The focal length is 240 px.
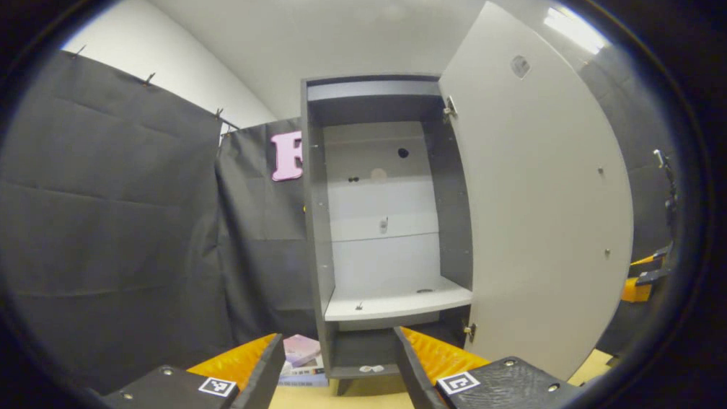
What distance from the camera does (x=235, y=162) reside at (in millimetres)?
1238

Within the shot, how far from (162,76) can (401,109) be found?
1.730m

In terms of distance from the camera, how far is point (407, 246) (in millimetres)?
799

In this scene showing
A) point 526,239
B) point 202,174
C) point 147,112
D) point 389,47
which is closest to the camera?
point 526,239

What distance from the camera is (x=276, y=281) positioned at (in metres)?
1.036

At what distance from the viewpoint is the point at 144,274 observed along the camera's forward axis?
57.4cm

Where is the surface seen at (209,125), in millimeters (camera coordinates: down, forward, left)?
(-606, 1171, 976)

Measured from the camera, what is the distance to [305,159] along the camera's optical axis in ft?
1.634

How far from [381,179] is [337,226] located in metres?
0.245

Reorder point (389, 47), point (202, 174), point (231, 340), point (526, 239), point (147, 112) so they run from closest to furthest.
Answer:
point (526, 239), point (147, 112), point (231, 340), point (202, 174), point (389, 47)

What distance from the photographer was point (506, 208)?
374 mm

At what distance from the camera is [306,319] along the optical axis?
0.996 metres

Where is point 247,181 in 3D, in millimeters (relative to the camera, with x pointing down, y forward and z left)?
(-157, 1204, 668)

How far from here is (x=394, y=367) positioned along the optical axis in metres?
0.471

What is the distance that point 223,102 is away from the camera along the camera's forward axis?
1.749 meters

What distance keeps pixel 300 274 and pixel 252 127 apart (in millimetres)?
1129

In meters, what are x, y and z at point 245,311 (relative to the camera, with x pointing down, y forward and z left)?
(0.654, 0.982, 0.607)

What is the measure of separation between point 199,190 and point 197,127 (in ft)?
1.521

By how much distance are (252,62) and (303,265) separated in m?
2.479

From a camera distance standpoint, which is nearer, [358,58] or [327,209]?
[327,209]

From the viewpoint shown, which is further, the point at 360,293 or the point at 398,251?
the point at 398,251

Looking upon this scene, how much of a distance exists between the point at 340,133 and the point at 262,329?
45.45 inches
